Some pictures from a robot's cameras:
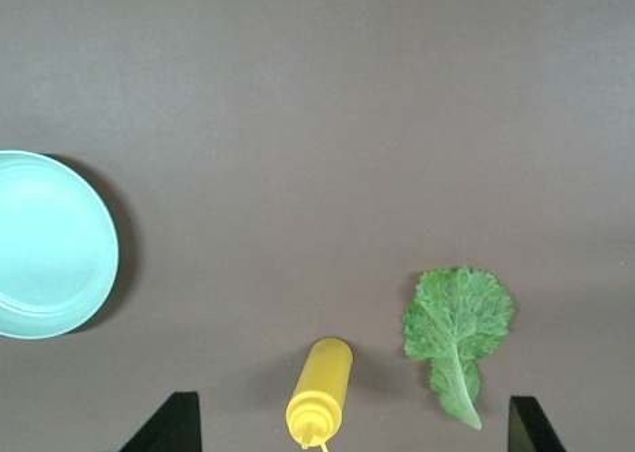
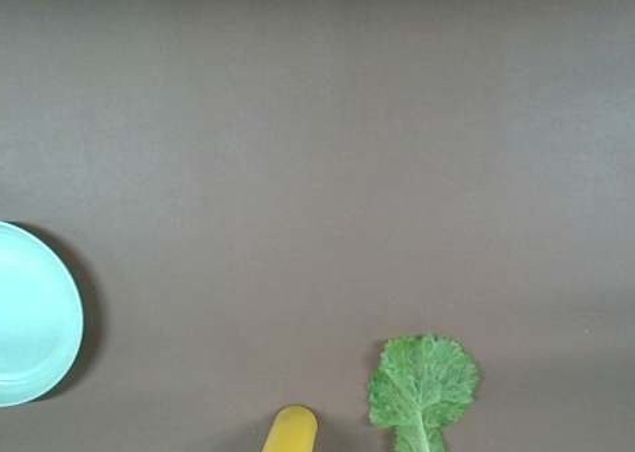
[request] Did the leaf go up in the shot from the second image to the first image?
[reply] Yes
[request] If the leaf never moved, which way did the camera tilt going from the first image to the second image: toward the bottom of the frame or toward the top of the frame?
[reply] Toward the top of the frame
